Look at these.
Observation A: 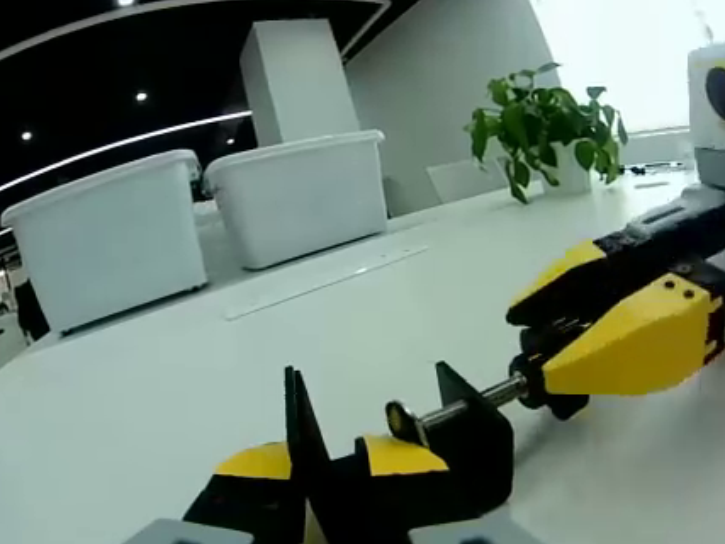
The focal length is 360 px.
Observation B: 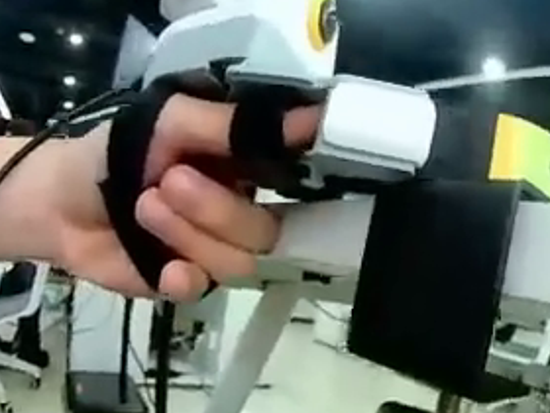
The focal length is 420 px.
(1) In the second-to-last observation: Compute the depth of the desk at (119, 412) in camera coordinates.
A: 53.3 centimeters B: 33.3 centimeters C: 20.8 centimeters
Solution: C
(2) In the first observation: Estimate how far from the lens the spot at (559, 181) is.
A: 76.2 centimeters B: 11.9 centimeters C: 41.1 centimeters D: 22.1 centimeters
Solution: A
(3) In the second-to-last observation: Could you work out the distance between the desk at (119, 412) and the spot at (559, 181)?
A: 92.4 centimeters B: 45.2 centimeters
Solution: A
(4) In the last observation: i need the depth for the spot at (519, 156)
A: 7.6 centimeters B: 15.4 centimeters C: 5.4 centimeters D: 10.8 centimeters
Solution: D
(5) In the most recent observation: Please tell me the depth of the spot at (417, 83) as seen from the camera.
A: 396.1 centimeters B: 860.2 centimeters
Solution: A
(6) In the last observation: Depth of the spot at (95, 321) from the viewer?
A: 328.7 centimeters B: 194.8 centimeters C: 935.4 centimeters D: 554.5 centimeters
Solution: B
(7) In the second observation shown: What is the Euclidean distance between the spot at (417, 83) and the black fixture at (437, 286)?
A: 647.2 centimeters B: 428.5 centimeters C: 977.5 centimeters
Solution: B
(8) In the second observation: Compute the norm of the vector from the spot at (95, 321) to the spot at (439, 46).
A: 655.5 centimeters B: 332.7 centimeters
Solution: B
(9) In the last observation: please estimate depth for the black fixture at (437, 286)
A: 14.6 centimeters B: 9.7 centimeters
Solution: B
